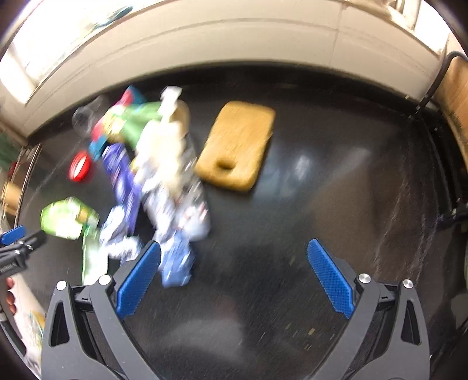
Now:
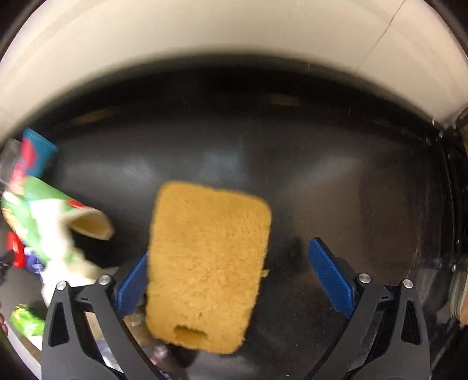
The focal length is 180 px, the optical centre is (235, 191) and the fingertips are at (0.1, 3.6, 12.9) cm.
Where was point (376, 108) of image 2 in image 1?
[350, 88]
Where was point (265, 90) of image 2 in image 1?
[277, 80]
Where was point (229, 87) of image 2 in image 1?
[258, 78]
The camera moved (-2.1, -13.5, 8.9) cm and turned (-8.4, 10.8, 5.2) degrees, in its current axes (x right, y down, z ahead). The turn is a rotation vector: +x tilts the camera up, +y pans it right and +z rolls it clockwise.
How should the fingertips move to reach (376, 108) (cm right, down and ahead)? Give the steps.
Match in image 1: (350, 88)
Lens distortion: large, but it has little effect on this depth
With the camera's turn undone = (350, 88) rotated by (8.4, -10.8, -5.2) degrees = (305, 53)
Disparity in x = 305 − 376 = -71 px
Pixels from centre = 305 − 235 = 70 px
Depth = (focal length × move right − pixels from centre × move ahead) / disparity = (180 × (-2.1) − 70 × 8.9) / (-71) = (-378 − 623) / (-71) = -1001 / (-71) = 14.1 cm
Right of the camera ≈ 16.4 cm
Down from the camera ≈ -9.6 cm
From the fingertips = (right, down, depth) − fingertips = (16.4, -9.6, 14.1) − (0.1, 3.6, 12.9) = (16.3, -13.2, 1.2) cm
Between the fingers? no
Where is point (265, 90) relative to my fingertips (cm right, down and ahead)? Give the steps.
Match in image 1: (277, 80)
Lens distortion: too large to triangulate
Estimated depth ≈ 13.8 cm
Right of the camera ≈ 2.7 cm
Down from the camera ≈ -8.9 cm
From the fingertips = (right, down, depth) − fingertips = (2.7, -8.9, 13.8) − (0.1, 3.6, 12.9) = (2.6, -12.5, 0.9) cm
Between the fingers? no
